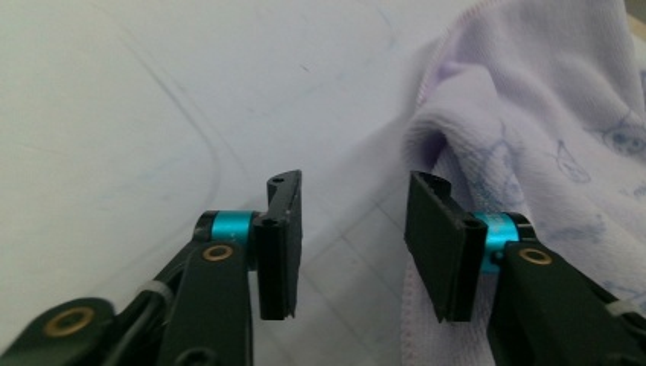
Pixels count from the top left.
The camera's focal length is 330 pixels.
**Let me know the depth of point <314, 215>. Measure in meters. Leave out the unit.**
0.117

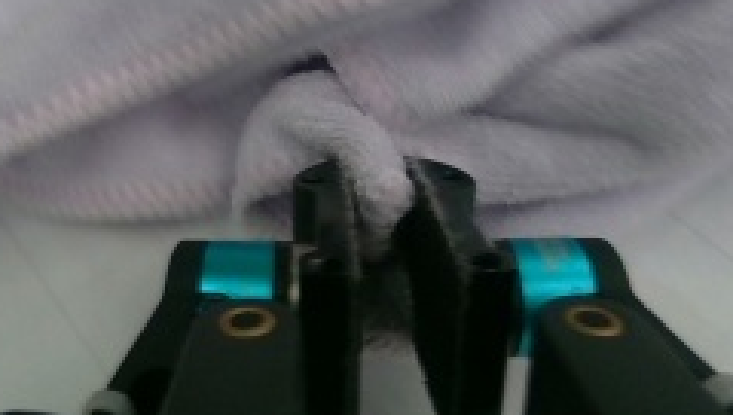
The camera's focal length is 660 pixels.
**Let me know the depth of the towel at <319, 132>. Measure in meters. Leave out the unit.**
0.086

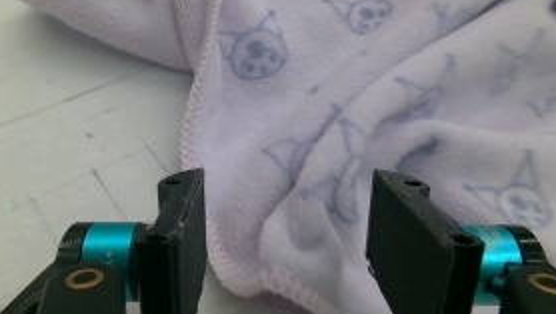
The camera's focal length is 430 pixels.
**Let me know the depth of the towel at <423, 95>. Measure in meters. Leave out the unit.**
0.159

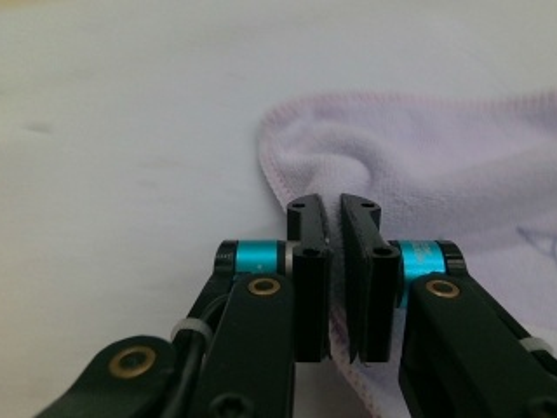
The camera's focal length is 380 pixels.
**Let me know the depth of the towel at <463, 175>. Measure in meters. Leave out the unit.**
0.115

